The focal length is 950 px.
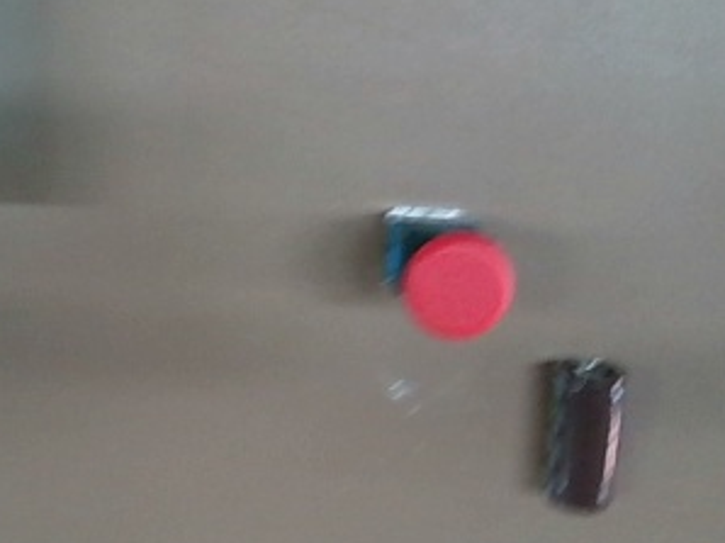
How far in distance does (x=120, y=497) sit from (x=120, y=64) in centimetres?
19.4

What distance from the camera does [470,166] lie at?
404mm

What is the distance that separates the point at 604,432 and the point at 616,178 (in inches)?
4.26

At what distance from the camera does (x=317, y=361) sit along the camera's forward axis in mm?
417

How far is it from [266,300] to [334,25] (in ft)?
0.39

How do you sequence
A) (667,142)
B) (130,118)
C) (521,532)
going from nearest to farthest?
1. (130,118)
2. (667,142)
3. (521,532)

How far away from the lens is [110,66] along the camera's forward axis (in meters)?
0.38

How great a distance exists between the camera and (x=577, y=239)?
417 mm

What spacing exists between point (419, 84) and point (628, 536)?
23.0 cm

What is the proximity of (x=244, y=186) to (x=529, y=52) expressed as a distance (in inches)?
5.12

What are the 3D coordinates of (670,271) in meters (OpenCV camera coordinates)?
(0.131, 0.000, 0.425)

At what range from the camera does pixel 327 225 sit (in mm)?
403

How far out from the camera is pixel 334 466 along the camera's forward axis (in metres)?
0.43

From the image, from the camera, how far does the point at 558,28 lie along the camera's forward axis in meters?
0.39

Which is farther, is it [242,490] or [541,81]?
[242,490]

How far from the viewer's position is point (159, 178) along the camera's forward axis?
0.39 m

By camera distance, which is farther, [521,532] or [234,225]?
[521,532]

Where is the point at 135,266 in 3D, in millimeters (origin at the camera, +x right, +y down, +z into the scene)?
(-98, -2, 399)

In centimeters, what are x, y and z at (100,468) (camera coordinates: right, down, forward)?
(-11.8, 8.9, 41.8)

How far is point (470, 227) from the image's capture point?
0.41 meters

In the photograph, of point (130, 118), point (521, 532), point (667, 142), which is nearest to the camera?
point (130, 118)

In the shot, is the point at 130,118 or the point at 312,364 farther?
the point at 312,364

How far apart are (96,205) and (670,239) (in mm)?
246
